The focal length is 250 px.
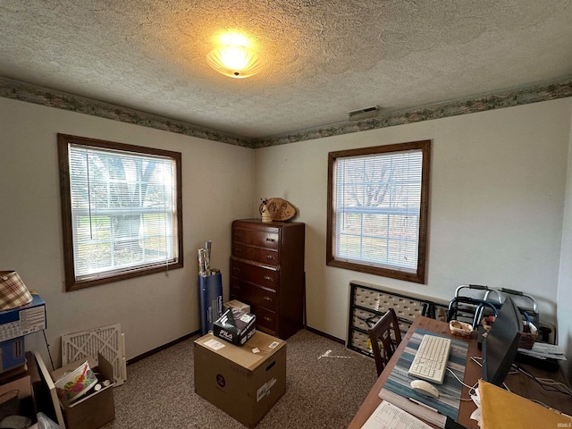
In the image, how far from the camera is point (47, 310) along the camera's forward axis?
6.74 ft

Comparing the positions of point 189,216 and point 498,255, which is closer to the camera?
point 498,255

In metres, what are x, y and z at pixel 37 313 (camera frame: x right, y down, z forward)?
(-1.65, 0.66, 1.68)

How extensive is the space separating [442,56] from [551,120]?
1.07 m

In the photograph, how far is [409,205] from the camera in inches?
97.5

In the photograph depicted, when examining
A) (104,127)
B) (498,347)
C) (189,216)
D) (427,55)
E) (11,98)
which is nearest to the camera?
(498,347)

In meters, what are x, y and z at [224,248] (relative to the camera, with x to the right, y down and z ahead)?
(-0.82, 0.45, 3.38)

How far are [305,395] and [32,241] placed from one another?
2490mm

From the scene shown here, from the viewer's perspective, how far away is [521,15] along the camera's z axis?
115cm

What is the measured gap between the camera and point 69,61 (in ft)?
5.14

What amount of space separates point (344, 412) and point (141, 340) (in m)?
2.04

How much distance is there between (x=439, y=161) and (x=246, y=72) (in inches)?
72.3

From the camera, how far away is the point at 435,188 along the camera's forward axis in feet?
7.57

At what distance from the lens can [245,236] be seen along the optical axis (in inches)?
128

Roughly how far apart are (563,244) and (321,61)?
6.85ft

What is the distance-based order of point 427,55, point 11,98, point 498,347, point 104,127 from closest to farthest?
point 498,347 < point 427,55 < point 11,98 < point 104,127

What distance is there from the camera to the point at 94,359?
223cm

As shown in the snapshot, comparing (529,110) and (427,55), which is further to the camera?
(529,110)

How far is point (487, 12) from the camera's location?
114 cm

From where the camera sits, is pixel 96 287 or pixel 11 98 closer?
pixel 11 98

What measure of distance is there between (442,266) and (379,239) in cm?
62

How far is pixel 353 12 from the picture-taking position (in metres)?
1.14

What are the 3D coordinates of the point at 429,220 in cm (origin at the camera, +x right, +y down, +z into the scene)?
(133, 5, 235)
